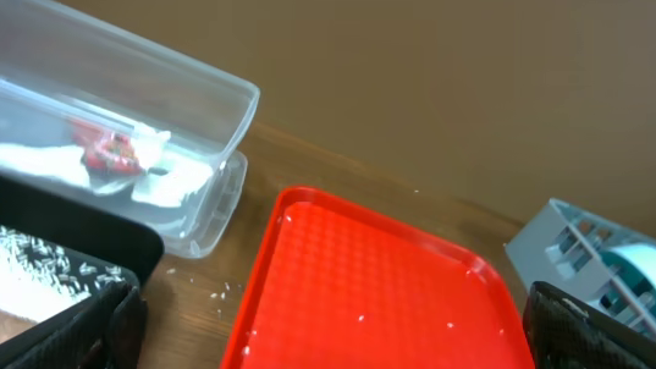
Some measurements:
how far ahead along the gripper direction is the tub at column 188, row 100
14.4 in.
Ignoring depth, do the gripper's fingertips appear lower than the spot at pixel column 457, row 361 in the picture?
No.
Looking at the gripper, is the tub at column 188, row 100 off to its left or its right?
Left.
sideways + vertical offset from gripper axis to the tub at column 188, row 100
Left: 6.6 in, then down: 2.5 in.
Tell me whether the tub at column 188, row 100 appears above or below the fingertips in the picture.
Above.
